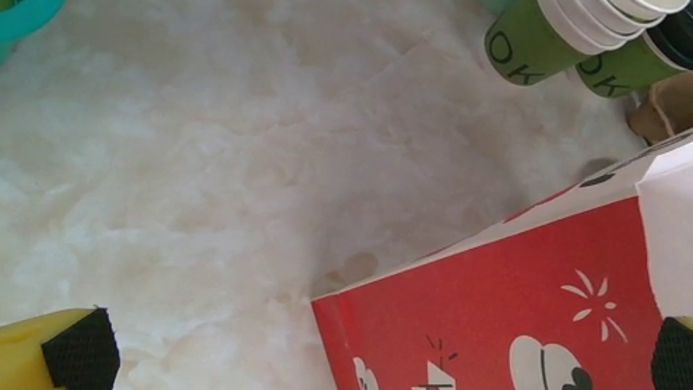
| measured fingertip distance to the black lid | 17 in |
